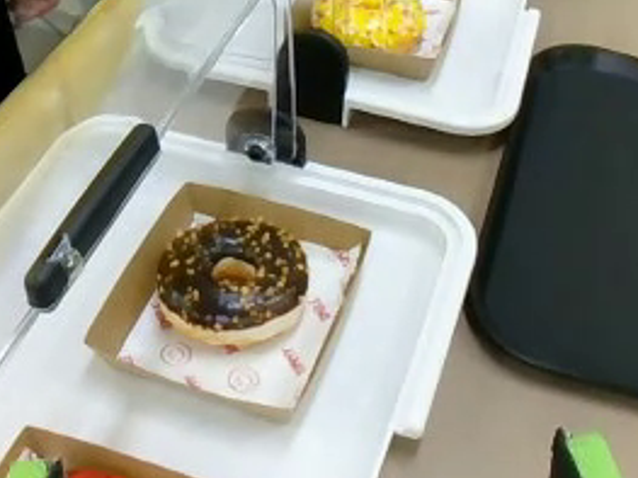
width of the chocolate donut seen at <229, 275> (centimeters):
9
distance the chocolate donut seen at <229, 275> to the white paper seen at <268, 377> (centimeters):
7
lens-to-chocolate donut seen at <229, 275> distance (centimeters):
53
